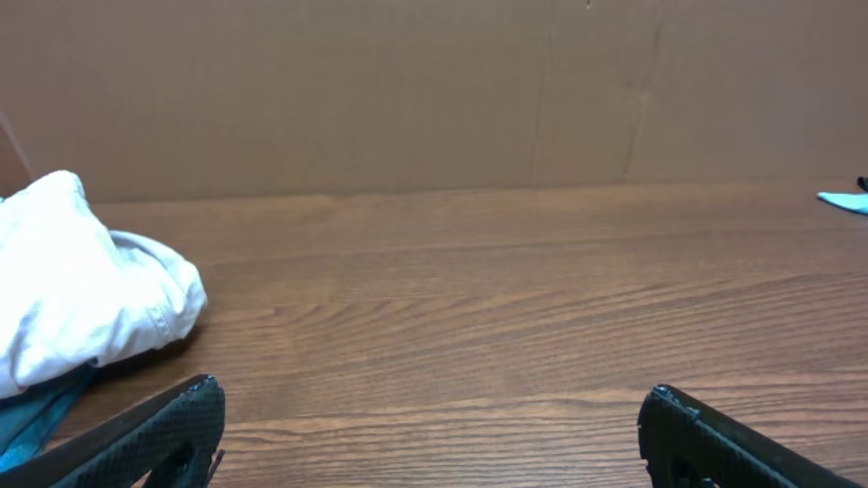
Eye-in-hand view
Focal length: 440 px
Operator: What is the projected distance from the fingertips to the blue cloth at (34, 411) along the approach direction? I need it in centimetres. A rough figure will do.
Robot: Around 13 cm.
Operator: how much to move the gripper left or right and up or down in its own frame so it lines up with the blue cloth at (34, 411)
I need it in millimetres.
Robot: 247 mm to the left, 139 mm down.
